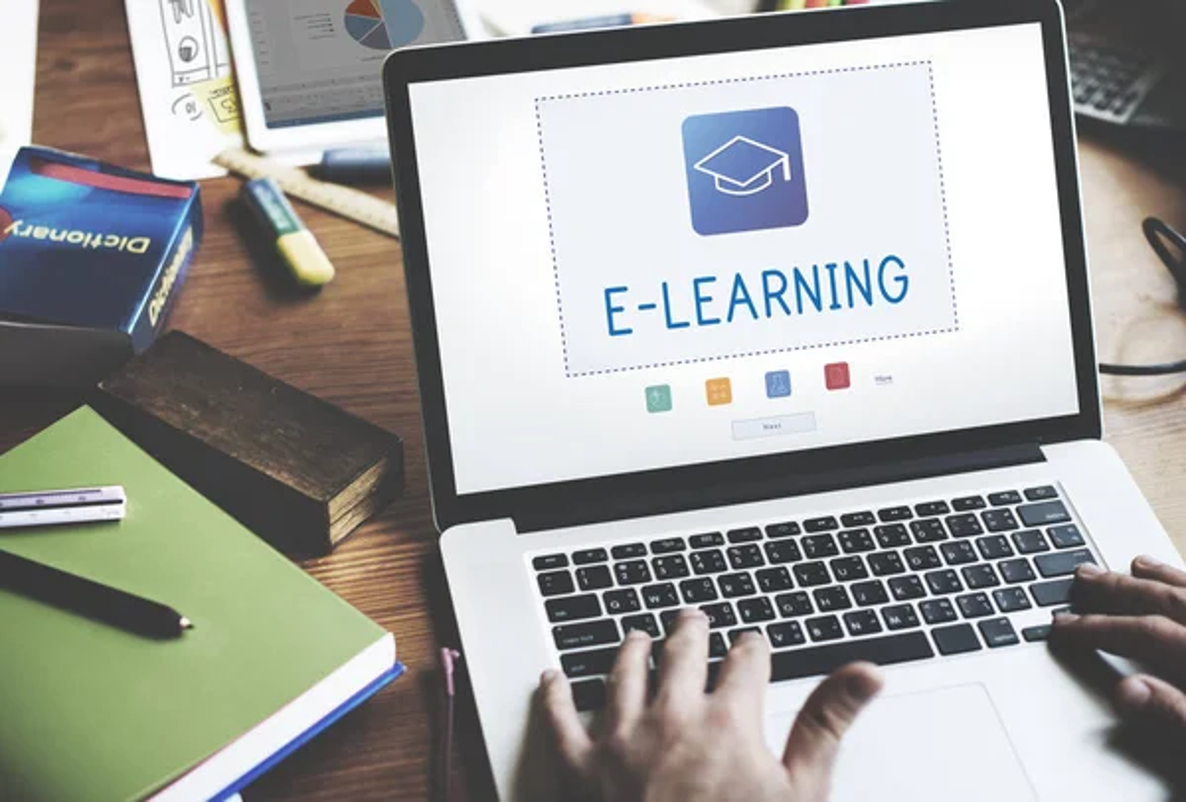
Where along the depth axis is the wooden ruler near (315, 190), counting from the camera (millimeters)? 1342 millimeters
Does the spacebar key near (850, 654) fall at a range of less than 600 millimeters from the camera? no
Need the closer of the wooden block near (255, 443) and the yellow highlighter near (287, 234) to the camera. the wooden block
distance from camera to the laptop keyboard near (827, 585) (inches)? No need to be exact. 41 inches
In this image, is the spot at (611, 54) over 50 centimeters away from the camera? yes
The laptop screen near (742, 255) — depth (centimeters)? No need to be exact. 111 centimeters
